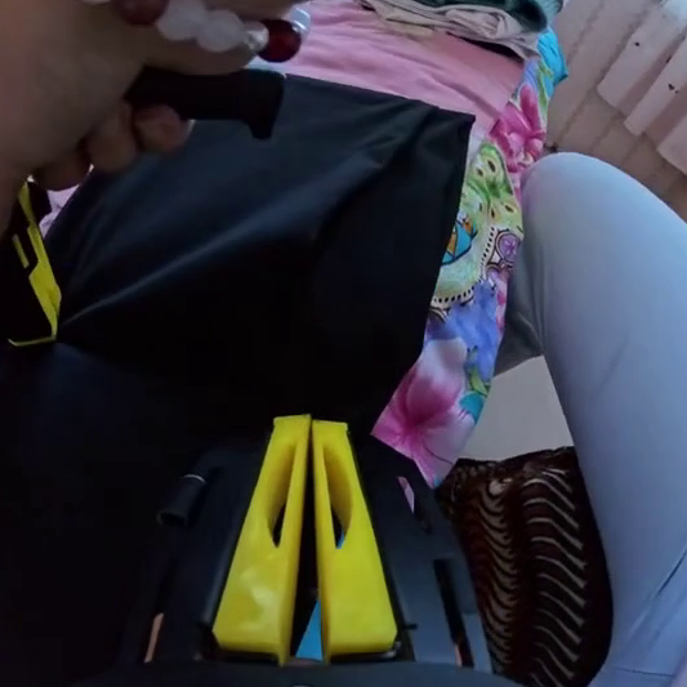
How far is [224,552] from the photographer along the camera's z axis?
2.59 inches

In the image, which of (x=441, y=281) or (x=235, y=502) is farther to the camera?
(x=441, y=281)

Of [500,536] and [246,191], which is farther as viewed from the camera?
[500,536]

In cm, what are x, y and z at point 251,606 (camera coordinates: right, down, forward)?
(-1.7, 4.9, 5.6)

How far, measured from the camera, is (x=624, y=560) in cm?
18.5

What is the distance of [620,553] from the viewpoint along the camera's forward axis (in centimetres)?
19.0

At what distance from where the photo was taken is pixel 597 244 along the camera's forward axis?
0.907 feet

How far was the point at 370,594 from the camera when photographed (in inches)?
2.37

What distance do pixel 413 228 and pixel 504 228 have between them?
15.7cm

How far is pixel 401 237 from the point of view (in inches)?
8.67

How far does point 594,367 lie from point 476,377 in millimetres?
101

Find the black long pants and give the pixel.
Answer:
(233,250)

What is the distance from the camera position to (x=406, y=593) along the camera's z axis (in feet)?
0.200

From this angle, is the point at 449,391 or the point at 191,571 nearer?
the point at 191,571

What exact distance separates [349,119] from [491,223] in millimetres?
157

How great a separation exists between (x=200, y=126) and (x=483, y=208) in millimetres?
241

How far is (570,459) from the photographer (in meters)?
0.275

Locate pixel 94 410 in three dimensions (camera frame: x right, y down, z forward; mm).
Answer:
(-123, 28, 152)
